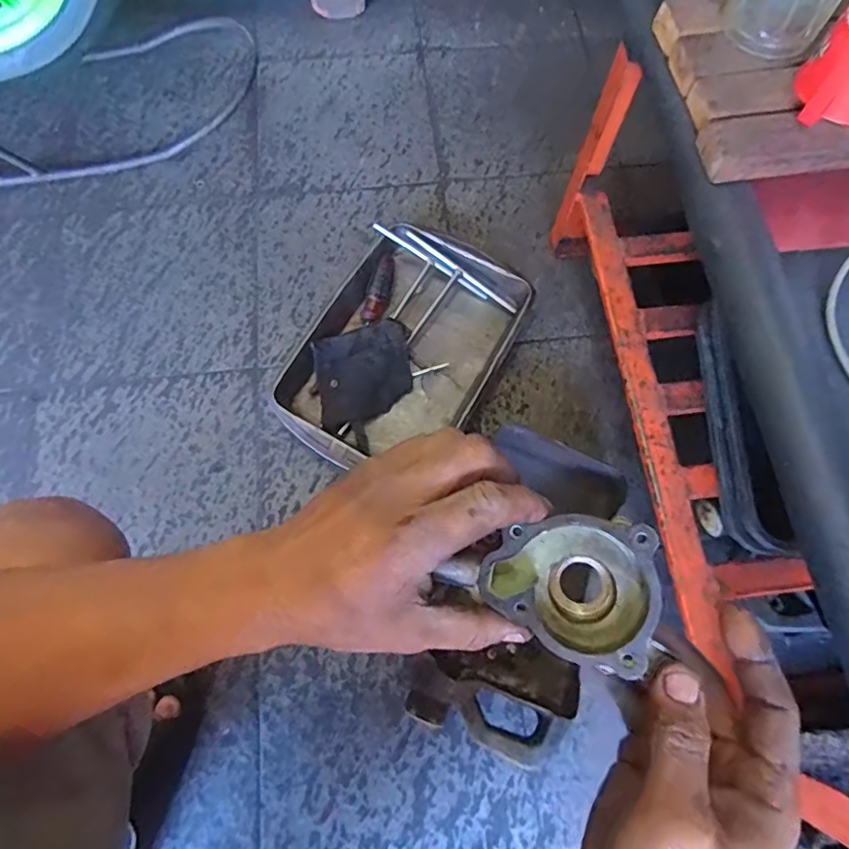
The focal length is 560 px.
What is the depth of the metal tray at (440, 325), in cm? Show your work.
Endpoints: (469, 246), (332, 465)
Real size ≈ 36.0 cm
Size in pixels = sqrt((469 - 332)^2 + (465 - 246)^2) = 258 px
Distance = focal length * real size / size in pixels = 560 * 36.0 / 258 = 78.1 cm
